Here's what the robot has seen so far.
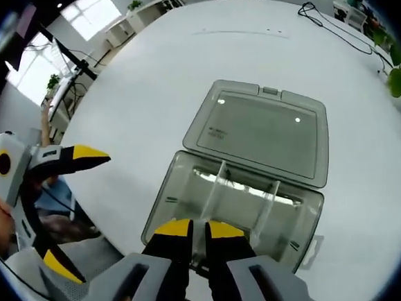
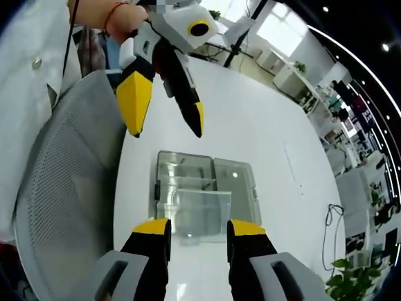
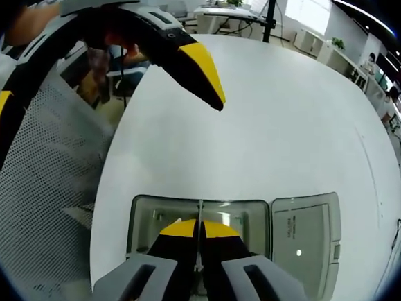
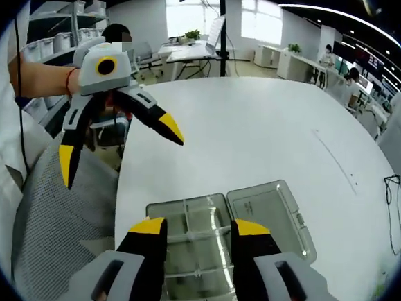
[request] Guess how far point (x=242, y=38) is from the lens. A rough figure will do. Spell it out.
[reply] one hundred forty inches
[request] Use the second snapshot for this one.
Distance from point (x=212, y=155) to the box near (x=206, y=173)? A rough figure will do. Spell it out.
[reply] three inches
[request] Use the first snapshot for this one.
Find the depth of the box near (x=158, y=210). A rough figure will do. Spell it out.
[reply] six inches
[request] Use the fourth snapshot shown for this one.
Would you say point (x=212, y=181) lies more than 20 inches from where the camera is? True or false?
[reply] false
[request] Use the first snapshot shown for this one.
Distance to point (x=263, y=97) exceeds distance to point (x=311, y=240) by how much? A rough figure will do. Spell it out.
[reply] four inches
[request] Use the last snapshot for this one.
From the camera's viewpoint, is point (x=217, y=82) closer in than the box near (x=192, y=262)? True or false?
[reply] false
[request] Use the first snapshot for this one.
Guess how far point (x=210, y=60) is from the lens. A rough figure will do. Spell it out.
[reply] eleven inches
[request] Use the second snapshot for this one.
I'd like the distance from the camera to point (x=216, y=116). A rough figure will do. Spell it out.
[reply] eighteen inches
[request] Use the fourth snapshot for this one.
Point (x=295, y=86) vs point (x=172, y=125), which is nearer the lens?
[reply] point (x=172, y=125)
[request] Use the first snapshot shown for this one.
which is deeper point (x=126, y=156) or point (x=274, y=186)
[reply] point (x=126, y=156)
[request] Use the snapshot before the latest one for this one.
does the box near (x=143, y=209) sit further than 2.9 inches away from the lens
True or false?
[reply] true
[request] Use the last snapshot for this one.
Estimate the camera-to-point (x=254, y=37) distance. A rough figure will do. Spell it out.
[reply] one hundred thirty-eight inches
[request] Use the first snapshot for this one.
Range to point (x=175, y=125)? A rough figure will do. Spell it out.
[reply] nine inches
